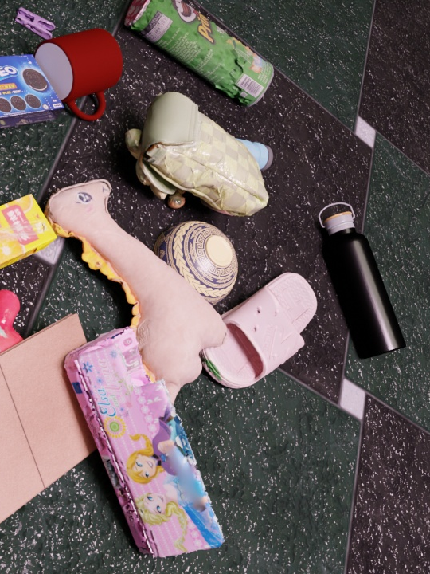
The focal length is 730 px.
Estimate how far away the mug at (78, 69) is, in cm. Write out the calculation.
Edge pixels: (49, 39), (98, 119)
Actual size parallel to the image plane ≈ 11.4 cm
Apparent size = √((98 − 49)² + (119 − 39)²) = 94 px
Distance = focal length × actual size / apparent size = 730 × 11.4 / 94 = 88.5 cm
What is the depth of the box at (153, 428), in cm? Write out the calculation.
Edge pixels: (98, 336), (187, 553)
Actual size parallel to the image plane ≈ 23.4 cm
Apparent size = √((187 − 98)² + (553 − 336)²) = 235 px
Distance = focal length × actual size / apparent size = 730 × 23.4 / 235 = 72.7 cm
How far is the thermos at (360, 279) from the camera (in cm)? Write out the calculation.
Edge pixels: (328, 204), (382, 354)
Actual size parallel to the image plane ≈ 23.3 cm
Apparent size = √((382 − 328)² + (354 − 204)²) = 159 px
Distance = focal length × actual size / apparent size = 730 × 23.3 / 159 = 107.0 cm
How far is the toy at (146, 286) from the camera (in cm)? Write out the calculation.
Edge pixels: (53, 193), (200, 372)
Actual size parallel to the image plane ≈ 26.1 cm
Apparent size = √((200 − 53)² + (372 − 193)²) = 232 px
Distance = focal length × actual size / apparent size = 730 × 26.1 / 232 = 82.1 cm
